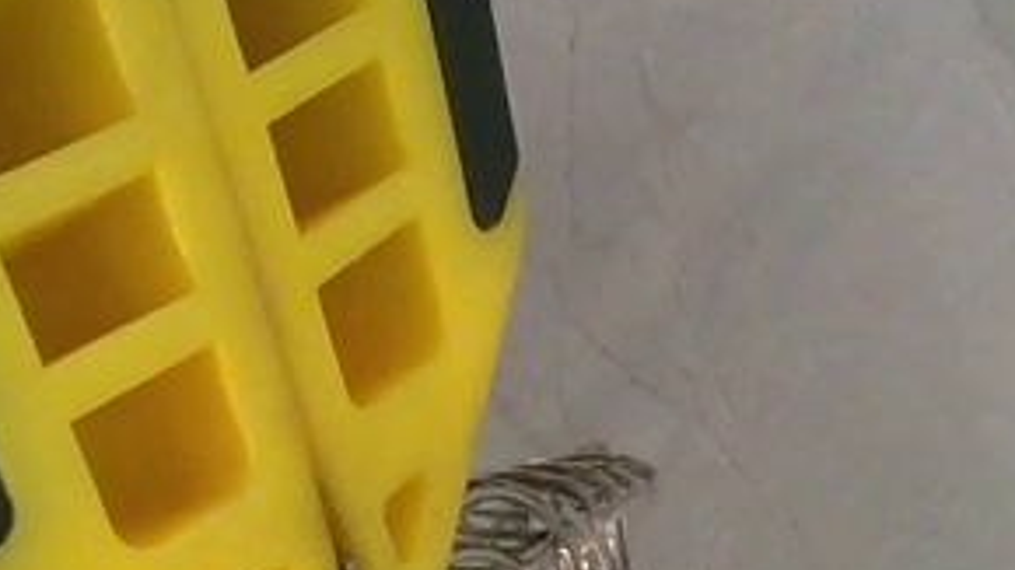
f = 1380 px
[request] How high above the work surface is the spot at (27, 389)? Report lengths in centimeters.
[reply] 18.0
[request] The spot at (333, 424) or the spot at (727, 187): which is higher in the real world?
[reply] spot at (333, 424)
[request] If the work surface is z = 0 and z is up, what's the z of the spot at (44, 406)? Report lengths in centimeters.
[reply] 17.9
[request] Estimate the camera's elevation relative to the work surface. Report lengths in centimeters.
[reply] 24.9
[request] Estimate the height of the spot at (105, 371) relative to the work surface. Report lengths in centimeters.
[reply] 17.8
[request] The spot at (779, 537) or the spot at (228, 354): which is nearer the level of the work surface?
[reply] spot at (779, 537)
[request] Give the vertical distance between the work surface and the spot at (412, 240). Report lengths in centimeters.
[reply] 17.0
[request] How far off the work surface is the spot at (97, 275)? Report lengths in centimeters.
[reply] 17.5
